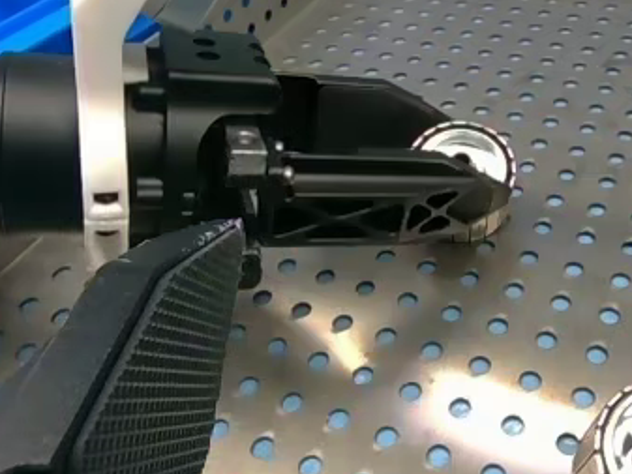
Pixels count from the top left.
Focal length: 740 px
Query: Can you tell how far the spot at <331, 315> is from the camera (inches)? Use a full sentence.
Result: The range from the camera to the spot at <331, 315> is 9.8 inches.
Query: Can you tell how far the spot at <526, 30> is from the camera (inches)? Use a full sentence.
Result: The range from the camera to the spot at <526, 30> is 14.4 inches.
Query: Can you tell how far the spot at <135, 399> is from the camera (inches)? Use a full sentence.
Result: The range from the camera to the spot at <135, 399> is 2.8 inches.
Query: Can you tell how far the spot at <210, 42> is from the camera (inches)? Use a full sentence.
Result: The range from the camera to the spot at <210, 42> is 8.6 inches.
